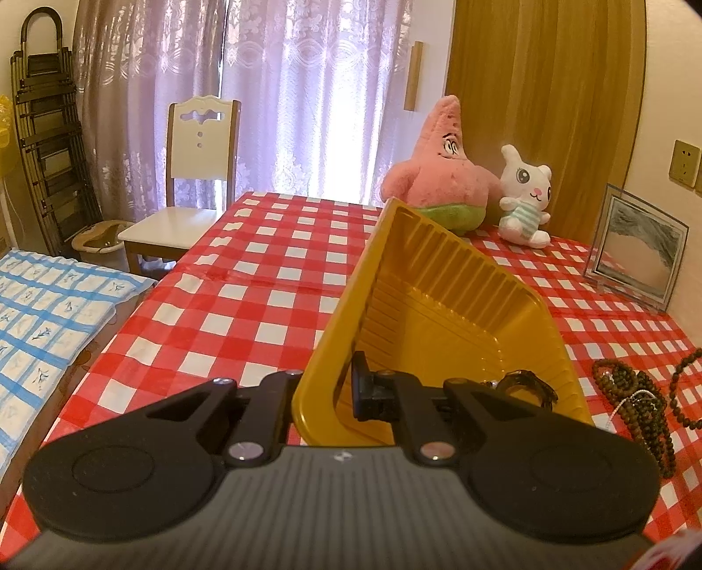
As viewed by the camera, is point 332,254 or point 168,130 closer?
point 332,254

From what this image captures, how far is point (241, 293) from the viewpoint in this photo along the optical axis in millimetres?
342

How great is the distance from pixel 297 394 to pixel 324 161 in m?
1.419

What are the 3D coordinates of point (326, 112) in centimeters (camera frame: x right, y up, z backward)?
(-7.1, 72.1, -130.3)

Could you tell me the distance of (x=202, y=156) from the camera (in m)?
1.302

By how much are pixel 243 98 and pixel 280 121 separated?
20.6cm

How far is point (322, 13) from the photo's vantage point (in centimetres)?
106.2

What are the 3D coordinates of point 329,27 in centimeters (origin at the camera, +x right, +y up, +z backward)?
(-5.6, 107.1, -110.0)

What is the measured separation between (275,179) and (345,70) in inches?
23.08

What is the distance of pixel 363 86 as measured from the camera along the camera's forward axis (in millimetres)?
1215

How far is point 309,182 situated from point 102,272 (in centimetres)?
97.0

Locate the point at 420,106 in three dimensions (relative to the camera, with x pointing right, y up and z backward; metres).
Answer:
(0.207, 0.456, -0.768)

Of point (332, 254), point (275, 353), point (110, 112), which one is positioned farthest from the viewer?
point (110, 112)

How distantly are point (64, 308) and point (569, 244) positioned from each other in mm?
1245

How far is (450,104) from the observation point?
48.1cm

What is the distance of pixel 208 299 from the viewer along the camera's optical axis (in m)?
0.324

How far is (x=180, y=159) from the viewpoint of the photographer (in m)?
1.323

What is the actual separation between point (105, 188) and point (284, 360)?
76.69 inches

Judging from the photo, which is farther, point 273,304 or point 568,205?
point 568,205

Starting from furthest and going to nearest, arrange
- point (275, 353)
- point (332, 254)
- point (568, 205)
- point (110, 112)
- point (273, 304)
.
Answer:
point (110, 112) > point (568, 205) > point (332, 254) > point (273, 304) > point (275, 353)

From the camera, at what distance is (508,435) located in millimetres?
57

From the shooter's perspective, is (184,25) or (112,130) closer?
(184,25)

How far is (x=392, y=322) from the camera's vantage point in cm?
27.0
